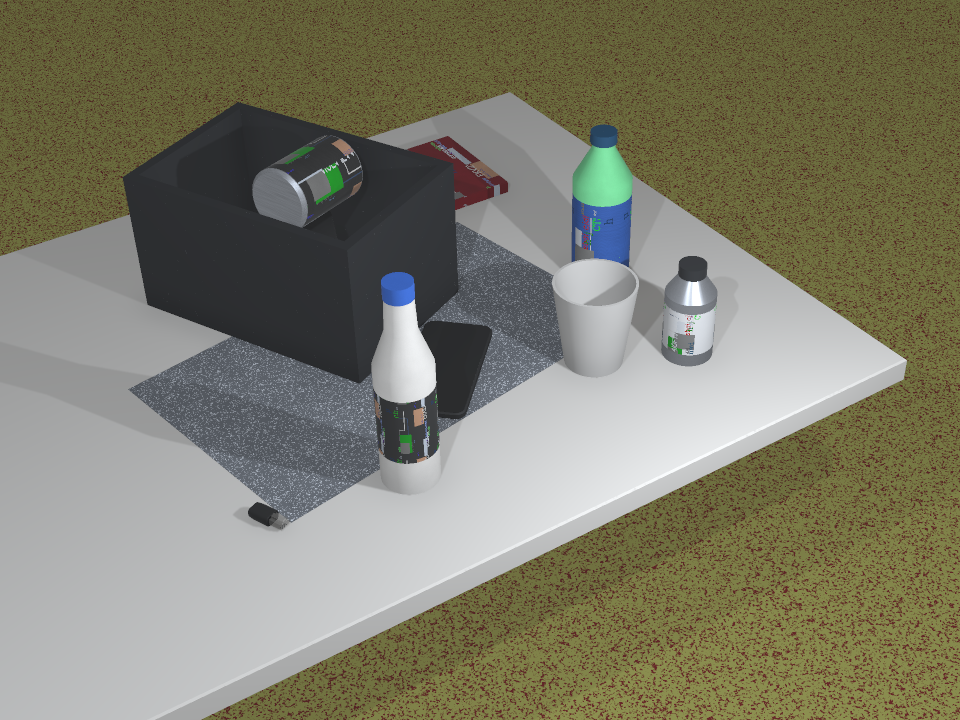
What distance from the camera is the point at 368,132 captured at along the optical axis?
3.48 metres

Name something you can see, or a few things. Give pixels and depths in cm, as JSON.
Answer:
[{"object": "cup", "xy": [594, 326], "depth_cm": 153.2}]

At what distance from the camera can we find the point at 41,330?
1.68 meters

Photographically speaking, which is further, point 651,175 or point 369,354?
point 651,175

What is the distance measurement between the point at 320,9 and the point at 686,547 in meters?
2.24

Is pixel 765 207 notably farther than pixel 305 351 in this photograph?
Yes

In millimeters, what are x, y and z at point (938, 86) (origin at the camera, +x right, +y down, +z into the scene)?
(1115, -665, 3599)

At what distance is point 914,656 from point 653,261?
81.0 cm

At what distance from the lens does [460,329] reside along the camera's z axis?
164.6 cm

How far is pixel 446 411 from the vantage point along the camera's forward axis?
1532 mm

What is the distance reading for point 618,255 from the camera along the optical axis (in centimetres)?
169.2

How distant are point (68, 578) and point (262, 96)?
243.9 cm

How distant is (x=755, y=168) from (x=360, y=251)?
1.97 m

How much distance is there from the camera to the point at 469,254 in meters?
1.78

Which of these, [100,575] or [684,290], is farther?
[684,290]

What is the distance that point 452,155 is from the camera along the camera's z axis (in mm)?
1946

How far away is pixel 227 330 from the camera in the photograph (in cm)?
165.9

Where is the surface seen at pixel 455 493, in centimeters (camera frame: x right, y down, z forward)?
(-2.4, 13.0, 144.4)
